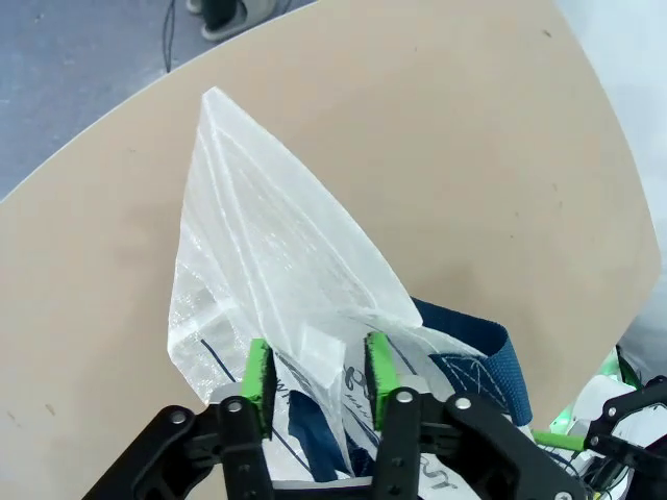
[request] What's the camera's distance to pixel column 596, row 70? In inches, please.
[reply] 35
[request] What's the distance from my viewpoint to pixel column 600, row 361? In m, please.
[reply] 0.45
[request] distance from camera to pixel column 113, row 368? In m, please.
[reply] 0.29
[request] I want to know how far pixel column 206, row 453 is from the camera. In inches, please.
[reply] 4
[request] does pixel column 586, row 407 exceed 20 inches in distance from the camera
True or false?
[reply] True.
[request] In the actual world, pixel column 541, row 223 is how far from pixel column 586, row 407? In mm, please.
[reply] 485
